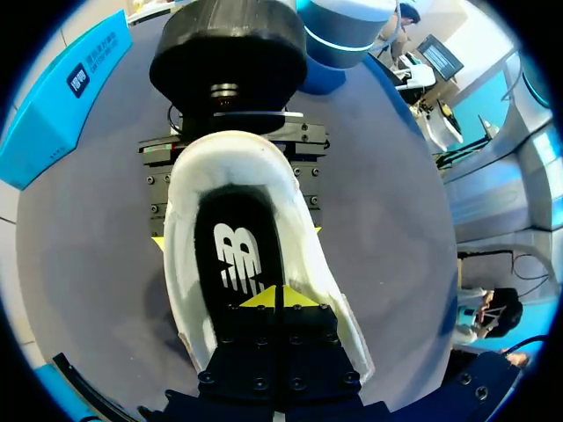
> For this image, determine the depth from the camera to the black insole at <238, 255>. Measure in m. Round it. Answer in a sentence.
I'd say 0.12 m.
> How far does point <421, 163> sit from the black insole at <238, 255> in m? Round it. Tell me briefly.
About 0.34 m, straight-line.
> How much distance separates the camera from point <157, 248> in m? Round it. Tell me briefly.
About 0.15 m.
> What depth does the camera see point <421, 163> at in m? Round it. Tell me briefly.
0.25 m or so.
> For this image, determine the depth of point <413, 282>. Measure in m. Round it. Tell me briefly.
Around 0.20 m.
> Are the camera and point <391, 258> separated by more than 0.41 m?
no
